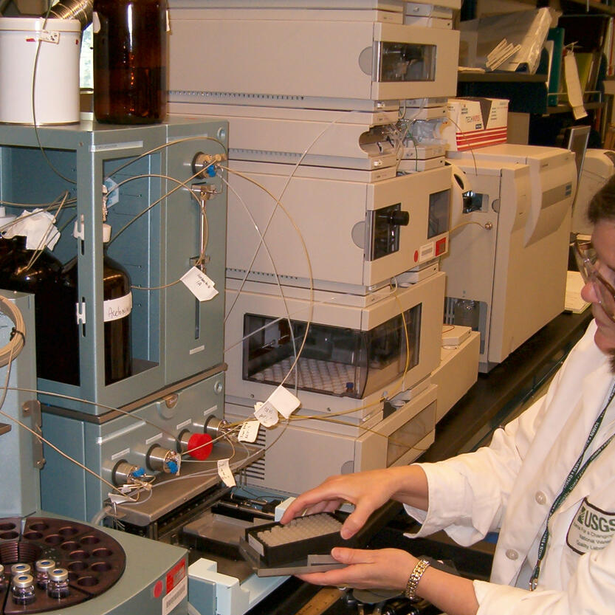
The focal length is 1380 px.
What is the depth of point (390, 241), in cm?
266.3
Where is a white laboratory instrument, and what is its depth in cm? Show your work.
Position in the image: (509, 244)
Edges: (486, 371), (523, 146)
Size in the image = √((523 - 486)² + (371 - 146)²) = 228 px
True size ≈ 55.4 cm
Depth = focal length × true size / size in the image = 1380 × 55.4 / 228 = 335.3 cm
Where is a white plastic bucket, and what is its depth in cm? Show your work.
Position in the image: (37, 70)
Edges: (37, 125), (38, 18)
Size in the image = √((38 - 37)² + (125 - 18)²) = 107 px
True size ≈ 16.9 cm
Depth = focal length × true size / size in the image = 1380 × 16.9 / 107 = 218.0 cm
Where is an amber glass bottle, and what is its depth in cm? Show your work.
Position in the image: (45, 304)
Edges: (21, 249), (65, 382)
Size in the image = √((65 - 21)² + (382 - 249)²) = 140 px
True size ≈ 23.1 cm
Depth = focal length × true size / size in the image = 1380 × 23.1 / 140 = 227.7 cm
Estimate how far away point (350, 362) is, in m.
2.67
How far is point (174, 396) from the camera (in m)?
2.38
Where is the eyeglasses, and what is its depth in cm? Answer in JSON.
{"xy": [599, 282], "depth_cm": 198.9}
